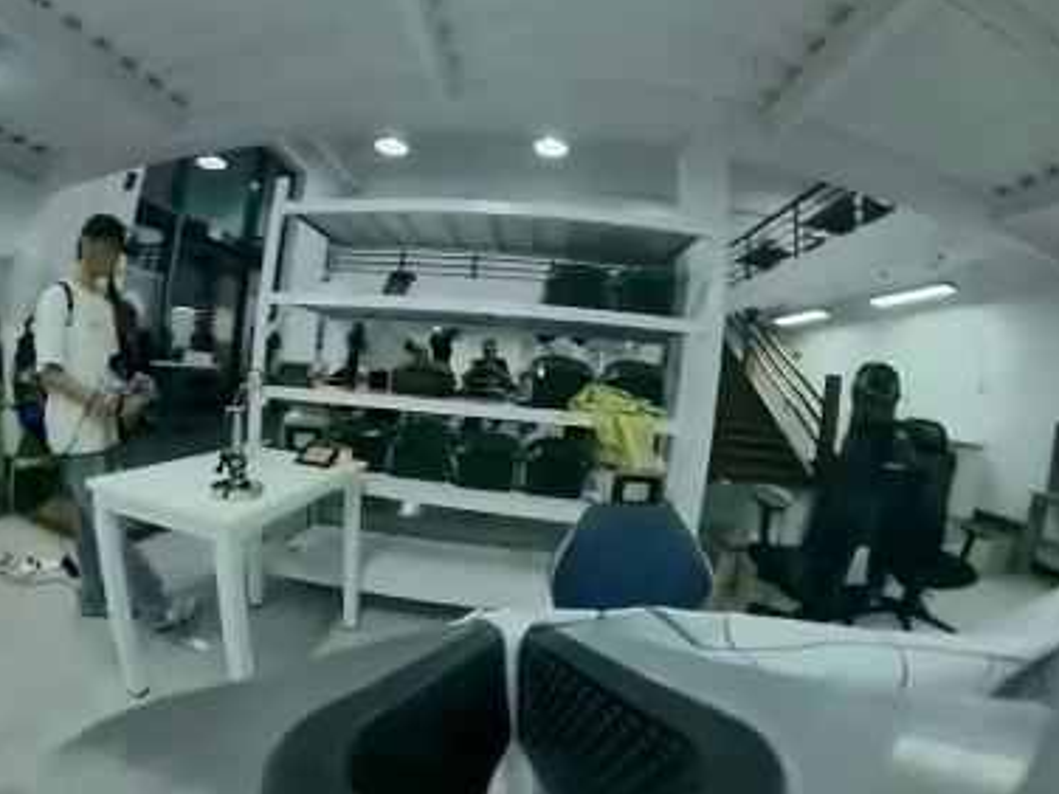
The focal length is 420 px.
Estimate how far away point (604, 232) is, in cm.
173.8
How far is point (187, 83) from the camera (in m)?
1.891
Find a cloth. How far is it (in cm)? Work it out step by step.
Location: (621, 418)
Edge pixels: (596, 383), (650, 462)
Size in the image = sqrt((650 - 596)^2 + (462 - 383)^2) = 96 px
Physical size: about 37.8 cm
Distance = focal length * physical size / size in the image = 420 * 37.8 / 96 = 165.4 cm
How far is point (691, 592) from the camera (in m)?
1.008
